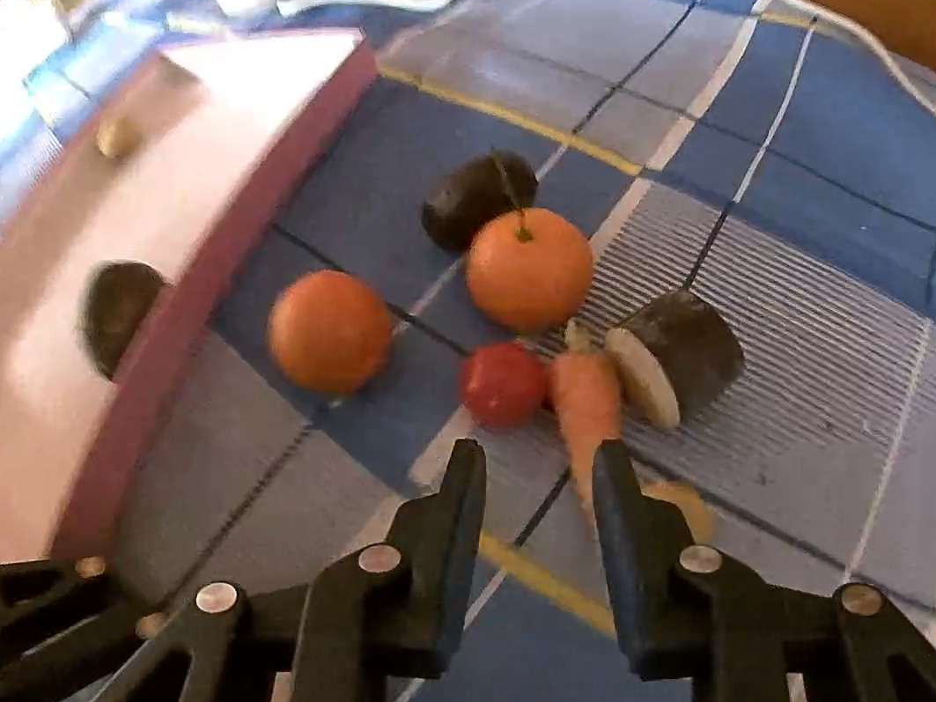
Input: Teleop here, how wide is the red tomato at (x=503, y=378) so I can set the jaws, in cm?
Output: About 2.5 cm.
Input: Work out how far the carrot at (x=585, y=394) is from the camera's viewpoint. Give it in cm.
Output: About 15.1 cm.
